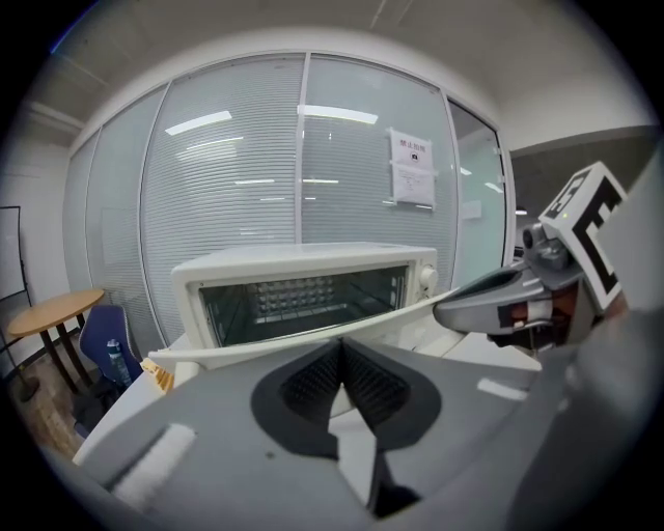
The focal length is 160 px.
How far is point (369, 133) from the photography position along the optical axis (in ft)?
2.40

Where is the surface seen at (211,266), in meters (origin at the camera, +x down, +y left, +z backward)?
(0.003, 0.128, -0.138)

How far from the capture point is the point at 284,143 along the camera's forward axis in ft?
2.21

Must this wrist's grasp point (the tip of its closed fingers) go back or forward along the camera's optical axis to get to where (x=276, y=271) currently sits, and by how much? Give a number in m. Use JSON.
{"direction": "forward", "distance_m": 0.056}

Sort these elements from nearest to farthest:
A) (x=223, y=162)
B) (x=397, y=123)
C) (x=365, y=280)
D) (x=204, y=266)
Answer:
1. (x=204, y=266)
2. (x=365, y=280)
3. (x=223, y=162)
4. (x=397, y=123)

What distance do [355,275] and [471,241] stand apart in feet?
4.54

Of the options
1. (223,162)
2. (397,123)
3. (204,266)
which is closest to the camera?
(204,266)

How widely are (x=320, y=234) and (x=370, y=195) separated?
357 mm

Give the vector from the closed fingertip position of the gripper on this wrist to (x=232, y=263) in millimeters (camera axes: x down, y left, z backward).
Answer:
(-53, 114, -37)

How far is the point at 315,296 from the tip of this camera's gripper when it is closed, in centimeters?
36.0

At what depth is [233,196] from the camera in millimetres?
682

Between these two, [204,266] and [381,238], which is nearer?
[204,266]

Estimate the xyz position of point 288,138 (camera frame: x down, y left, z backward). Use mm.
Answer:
(-660, 235, -672)

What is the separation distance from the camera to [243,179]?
2.214 ft

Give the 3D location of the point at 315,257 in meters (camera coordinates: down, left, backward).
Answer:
(-0.007, 0.021, -0.182)

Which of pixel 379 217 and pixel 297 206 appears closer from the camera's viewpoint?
pixel 297 206

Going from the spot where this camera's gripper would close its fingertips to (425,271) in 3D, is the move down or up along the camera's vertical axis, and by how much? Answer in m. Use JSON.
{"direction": "up", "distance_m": 0.039}

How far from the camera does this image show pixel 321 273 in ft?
0.63

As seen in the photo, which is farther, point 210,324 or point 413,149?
point 413,149

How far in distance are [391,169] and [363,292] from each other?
0.78 meters

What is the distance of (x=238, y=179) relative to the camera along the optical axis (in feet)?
2.20

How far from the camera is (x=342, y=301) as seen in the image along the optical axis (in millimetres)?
480

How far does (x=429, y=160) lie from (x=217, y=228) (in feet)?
4.35

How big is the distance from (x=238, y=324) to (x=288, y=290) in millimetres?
171

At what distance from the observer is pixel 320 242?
2.641ft

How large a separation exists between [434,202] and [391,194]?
1.054 feet

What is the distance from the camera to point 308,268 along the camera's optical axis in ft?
0.59
